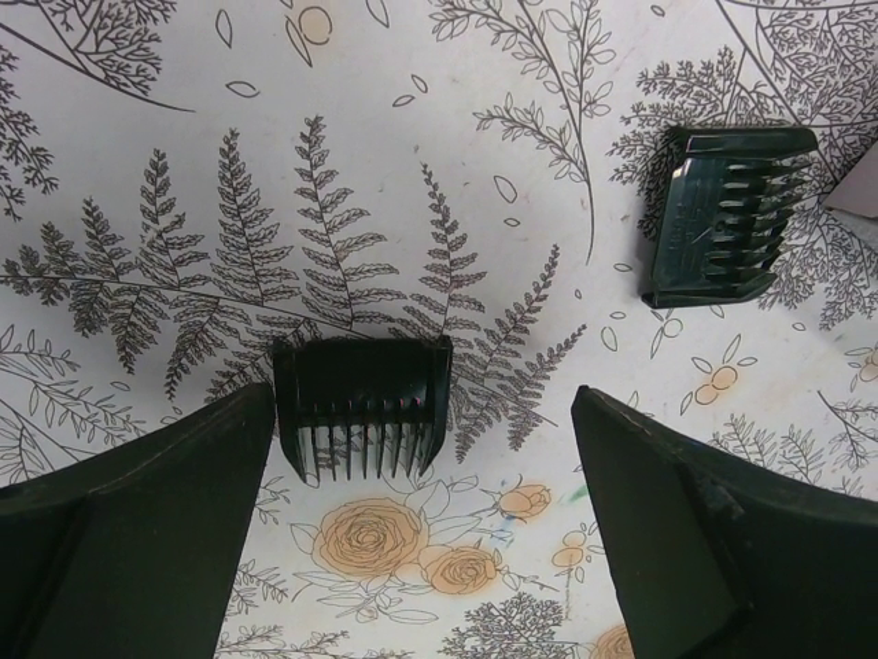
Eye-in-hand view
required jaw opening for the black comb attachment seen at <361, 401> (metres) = 0.049
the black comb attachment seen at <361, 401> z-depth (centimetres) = 15.1
